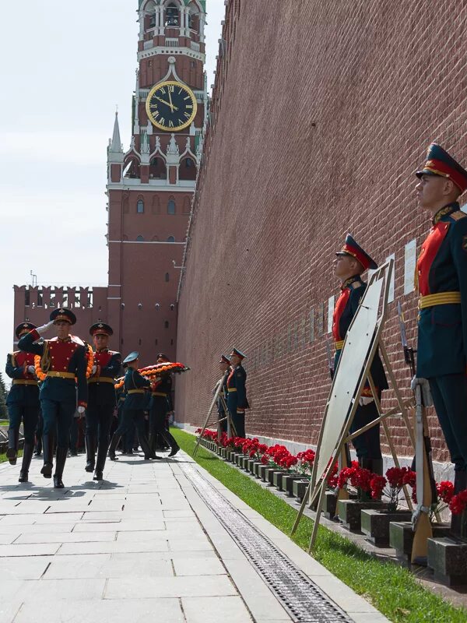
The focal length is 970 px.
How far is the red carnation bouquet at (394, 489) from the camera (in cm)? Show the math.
Endpoints: (396, 466), (396, 510)
True size ≈ 27.0 cm
Size in pixels = 510 − 466 = 44 px
Distance from the camera = focal length × true size ÷ size in pixels = 970 × 27.0 ÷ 44 = 595.2 cm
